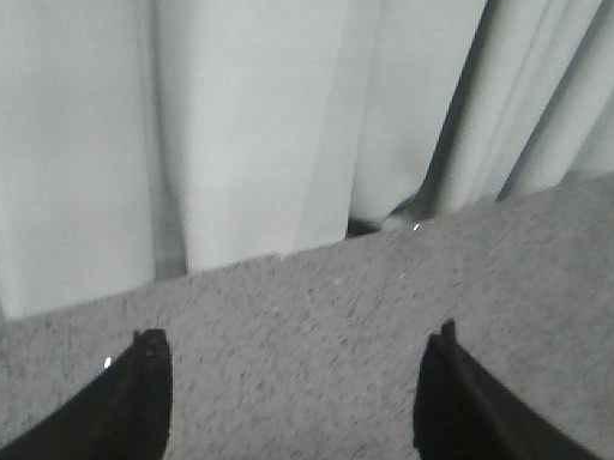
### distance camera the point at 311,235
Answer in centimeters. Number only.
42.4

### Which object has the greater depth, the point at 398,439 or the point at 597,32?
point at 597,32

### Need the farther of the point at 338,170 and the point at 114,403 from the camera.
point at 338,170

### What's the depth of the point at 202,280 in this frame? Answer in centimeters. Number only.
39.9

